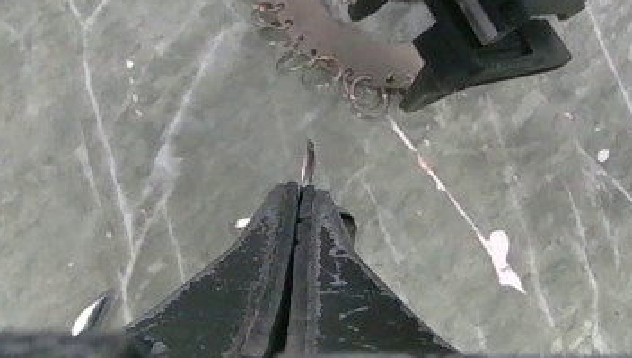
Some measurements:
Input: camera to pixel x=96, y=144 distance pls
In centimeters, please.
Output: 41.0 centimetres.
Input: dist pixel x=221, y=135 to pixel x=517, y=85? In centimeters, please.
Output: 16.6 centimetres.
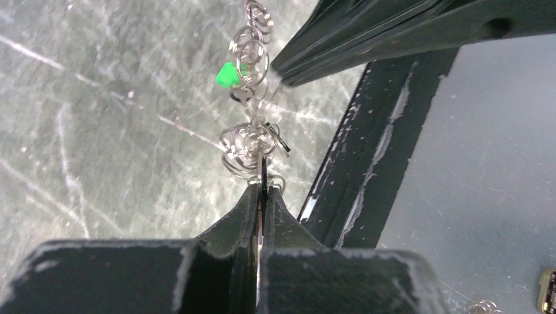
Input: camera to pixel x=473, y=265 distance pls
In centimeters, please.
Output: 43.0 centimetres.
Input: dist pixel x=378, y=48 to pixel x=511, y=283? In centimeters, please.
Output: 53.4 centimetres.
